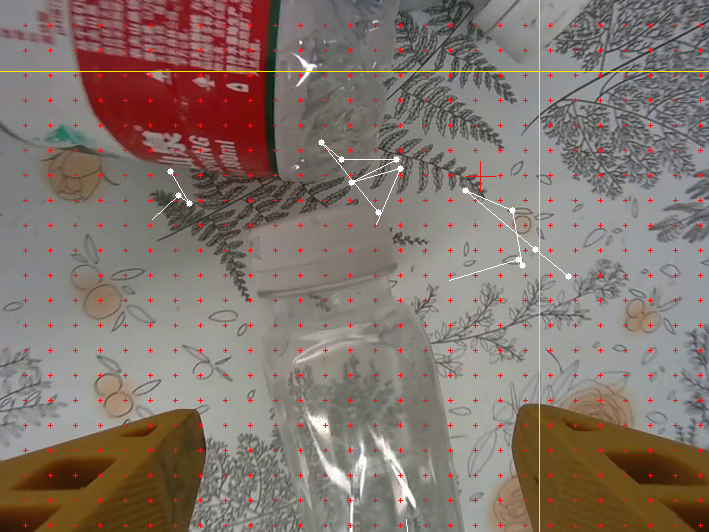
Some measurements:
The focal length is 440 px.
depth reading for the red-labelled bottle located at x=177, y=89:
8.9cm
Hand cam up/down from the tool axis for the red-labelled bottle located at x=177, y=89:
up
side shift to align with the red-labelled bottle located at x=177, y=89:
3.8cm to the left
